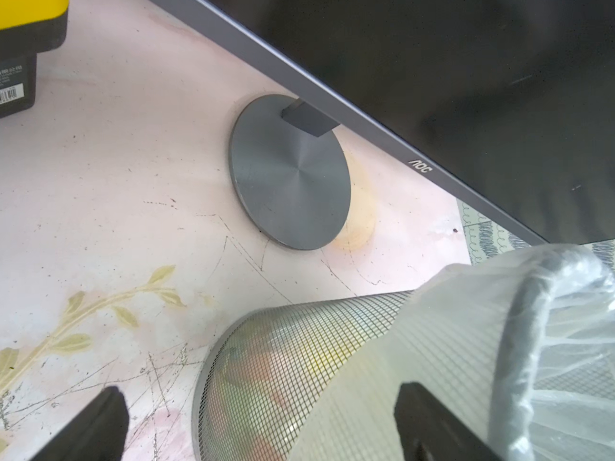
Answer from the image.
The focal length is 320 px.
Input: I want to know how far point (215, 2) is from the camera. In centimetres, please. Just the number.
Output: 14.2
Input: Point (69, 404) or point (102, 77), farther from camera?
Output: point (102, 77)
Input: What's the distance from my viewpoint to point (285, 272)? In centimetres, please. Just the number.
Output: 39.2
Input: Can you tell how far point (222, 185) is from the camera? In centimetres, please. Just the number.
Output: 35.7
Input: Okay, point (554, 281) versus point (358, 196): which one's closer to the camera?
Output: point (554, 281)
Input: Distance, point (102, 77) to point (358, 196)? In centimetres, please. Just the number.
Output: 36.6
